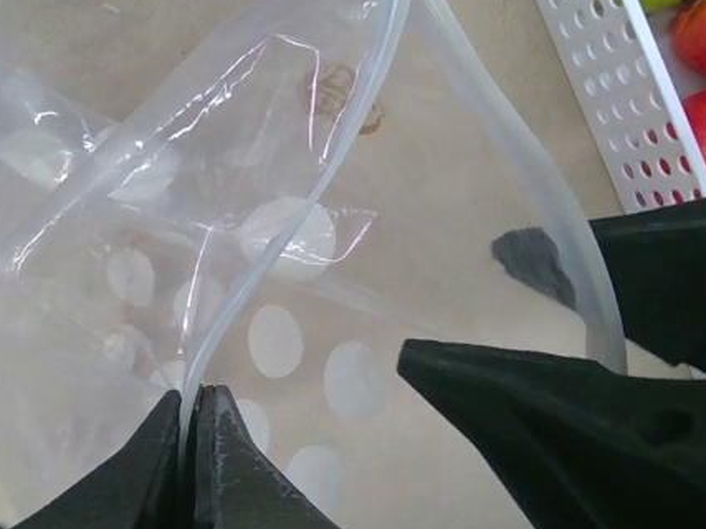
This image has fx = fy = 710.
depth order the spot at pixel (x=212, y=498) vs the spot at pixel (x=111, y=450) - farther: spot at pixel (x=111, y=450)
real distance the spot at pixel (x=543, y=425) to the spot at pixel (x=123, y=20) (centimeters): 28.8
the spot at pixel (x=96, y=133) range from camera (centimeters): 34.0
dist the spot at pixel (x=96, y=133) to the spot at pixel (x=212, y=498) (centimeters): 29.5
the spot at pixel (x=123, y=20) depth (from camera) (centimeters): 34.2
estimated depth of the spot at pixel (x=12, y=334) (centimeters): 33.6
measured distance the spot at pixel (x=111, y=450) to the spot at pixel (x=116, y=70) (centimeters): 19.3
